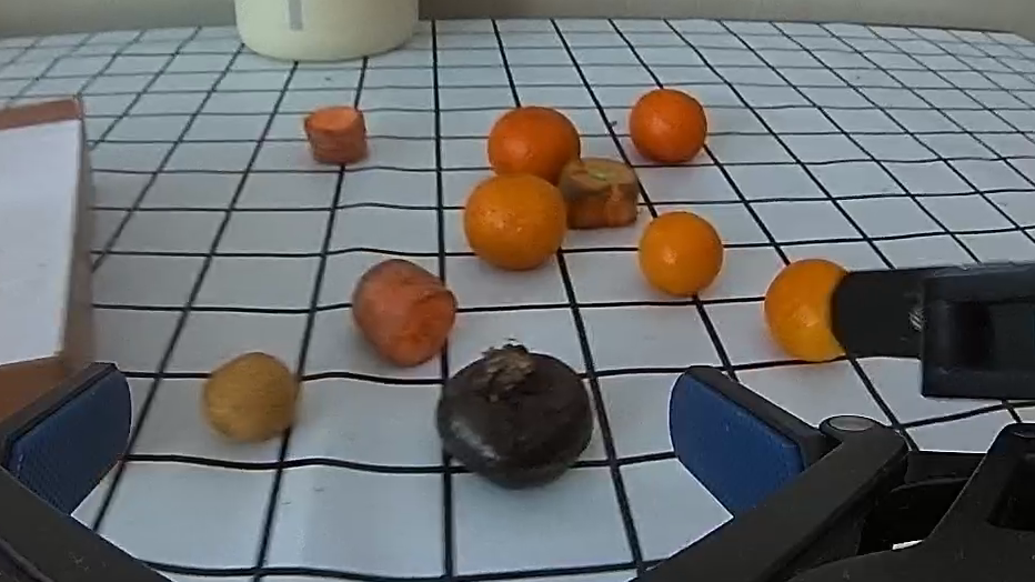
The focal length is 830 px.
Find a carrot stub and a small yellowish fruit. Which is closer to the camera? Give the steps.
Carrot stub: pixel (404, 311), depth: about 25.6 cm
Small yellowish fruit: pixel (251, 395), depth: about 22.4 cm
Depths: 22.4 < 25.6
Answer: small yellowish fruit
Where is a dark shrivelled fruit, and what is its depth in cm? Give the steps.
Position in the image: (513, 413)
Opposite edges: (448, 380), (583, 452)
Size in the image = sqrt((583 - 448)^2 + (452 - 380)^2) = 153 px
Physical size: about 4.2 cm
Depth = focal length * physical size / size in the image = 830 * 4.2 / 153 = 22.8 cm
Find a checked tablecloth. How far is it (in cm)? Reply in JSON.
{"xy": [901, 116], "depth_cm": 45.2}
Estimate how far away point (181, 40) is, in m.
0.619
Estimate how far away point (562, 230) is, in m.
0.315
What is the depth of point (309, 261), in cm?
32.8
